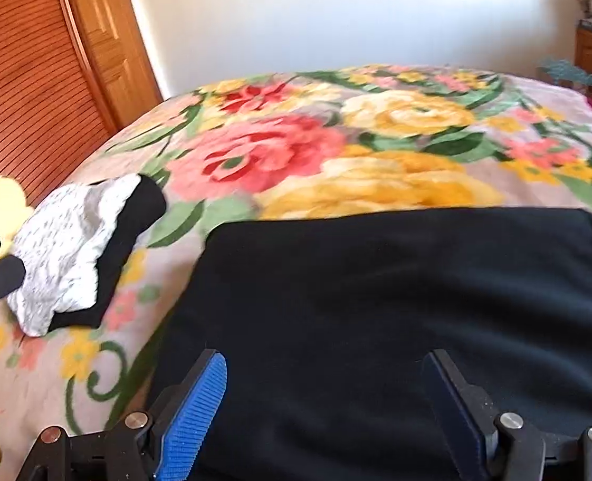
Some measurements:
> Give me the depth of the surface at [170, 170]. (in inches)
Close to 25.9in.
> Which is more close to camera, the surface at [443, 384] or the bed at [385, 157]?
The surface at [443, 384] is closest.
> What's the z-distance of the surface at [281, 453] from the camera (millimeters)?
192mm, roughly.
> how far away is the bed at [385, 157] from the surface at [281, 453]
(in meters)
roughly 0.454m
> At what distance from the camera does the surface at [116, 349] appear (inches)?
It's roughly 13.5in from the lens.
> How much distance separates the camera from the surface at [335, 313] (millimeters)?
About 268mm from the camera.
